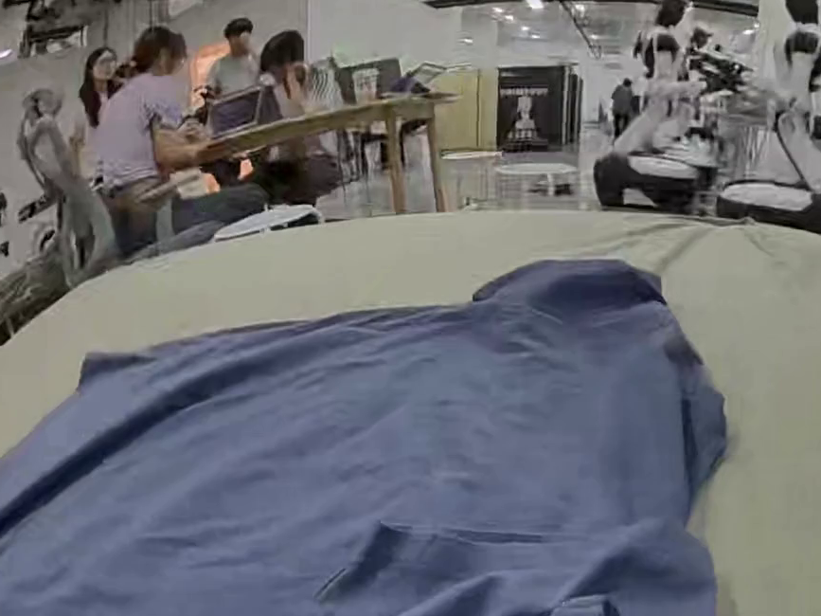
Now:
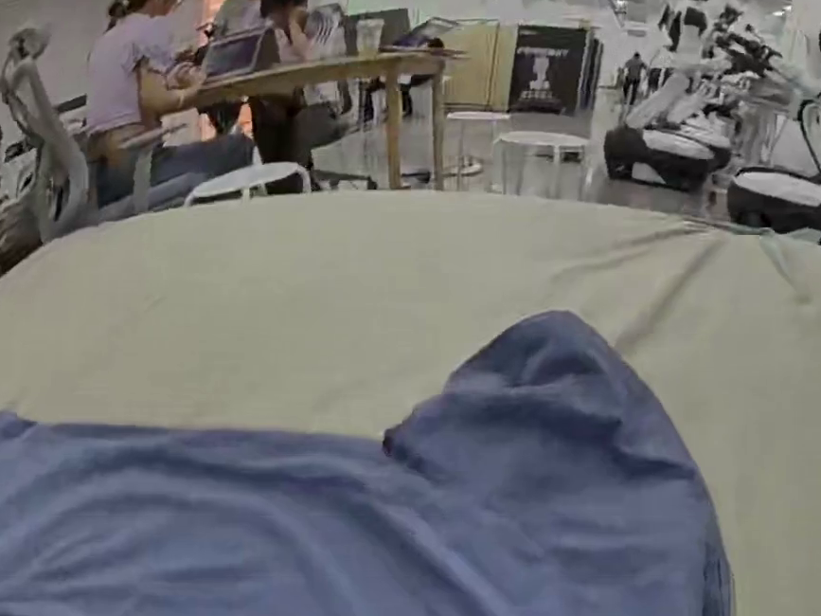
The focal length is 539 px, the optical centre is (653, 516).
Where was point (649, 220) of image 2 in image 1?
[639, 220]
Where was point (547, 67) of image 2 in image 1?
[531, 106]
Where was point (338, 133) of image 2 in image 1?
[338, 182]
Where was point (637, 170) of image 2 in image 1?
[628, 195]
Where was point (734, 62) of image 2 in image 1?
[708, 82]
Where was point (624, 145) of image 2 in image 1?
[613, 172]
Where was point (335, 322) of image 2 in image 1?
[385, 300]
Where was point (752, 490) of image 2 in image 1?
[736, 377]
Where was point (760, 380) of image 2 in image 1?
[741, 315]
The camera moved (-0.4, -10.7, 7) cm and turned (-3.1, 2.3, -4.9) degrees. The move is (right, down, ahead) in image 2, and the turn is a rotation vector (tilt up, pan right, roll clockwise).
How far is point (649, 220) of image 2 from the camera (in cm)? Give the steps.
Same point in image 1: (639, 220)
Lens distortion: too large to triangulate
Depth by eye ≈ 74.1 cm
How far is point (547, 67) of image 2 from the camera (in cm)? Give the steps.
Same point in image 1: (531, 106)
Lens distortion: too large to triangulate
Depth by eye ≈ 504.3 cm
